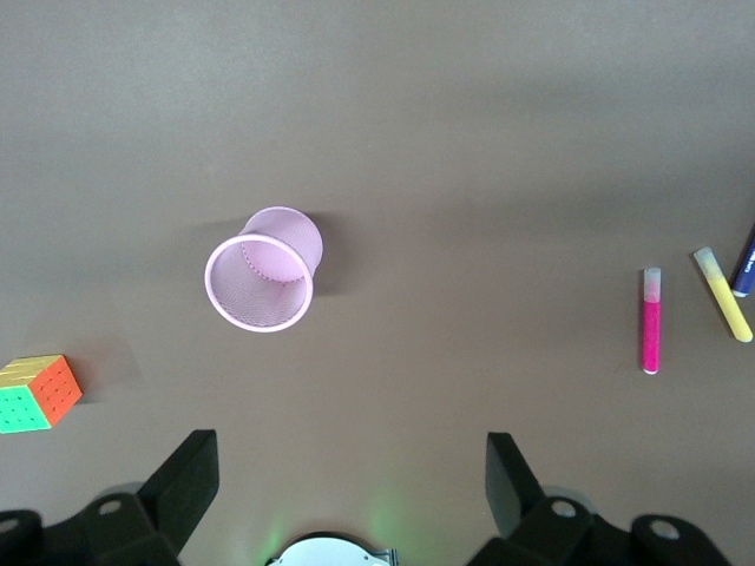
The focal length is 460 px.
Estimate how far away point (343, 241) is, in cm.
46.6
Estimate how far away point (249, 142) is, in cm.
42.5
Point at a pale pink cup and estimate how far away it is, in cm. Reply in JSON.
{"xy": [290, 237], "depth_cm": 39.3}
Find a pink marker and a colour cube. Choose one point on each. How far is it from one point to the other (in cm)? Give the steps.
Pink marker: at (648, 321), depth ≈ 49.7 cm
Colour cube: at (37, 393), depth ≈ 48.4 cm
Offset across the image ≈ 66.4 cm
Depth offset = 49.7 - 48.4 = 1.3 cm
Straight-line distance = √(offset across the image² + depth offset²) = √(66.4² + 1.3²) = 66.4 cm
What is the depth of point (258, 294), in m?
0.45
